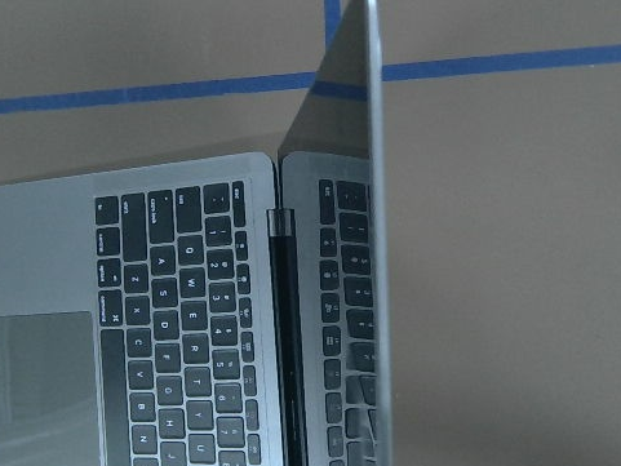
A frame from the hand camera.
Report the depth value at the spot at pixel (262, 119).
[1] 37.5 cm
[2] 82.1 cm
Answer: [1] 37.5 cm
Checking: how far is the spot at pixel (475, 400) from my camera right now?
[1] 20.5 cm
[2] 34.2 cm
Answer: [2] 34.2 cm
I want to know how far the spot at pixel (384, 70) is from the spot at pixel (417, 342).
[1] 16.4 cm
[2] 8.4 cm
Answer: [1] 16.4 cm
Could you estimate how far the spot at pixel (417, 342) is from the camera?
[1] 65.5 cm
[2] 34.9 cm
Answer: [2] 34.9 cm
